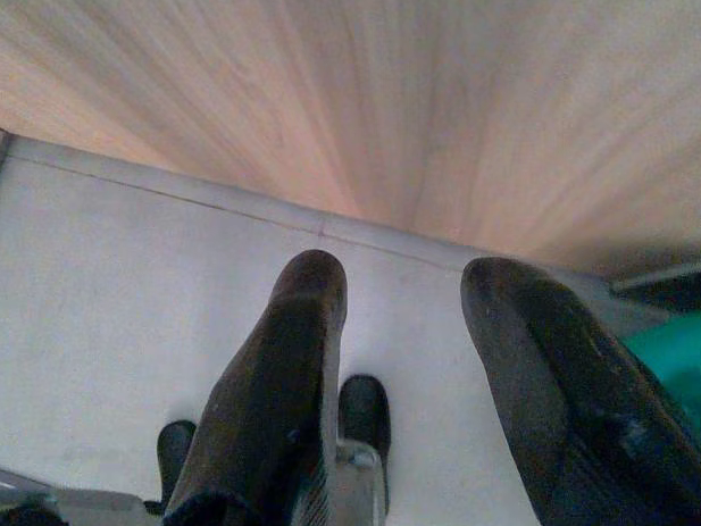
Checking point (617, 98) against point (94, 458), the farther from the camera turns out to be point (94, 458).
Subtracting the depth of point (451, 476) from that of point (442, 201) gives -14.5 cm.
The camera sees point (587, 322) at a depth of 6.7 cm.
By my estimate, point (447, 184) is 40.8 cm from the camera.
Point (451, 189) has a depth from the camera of 41.8 cm.
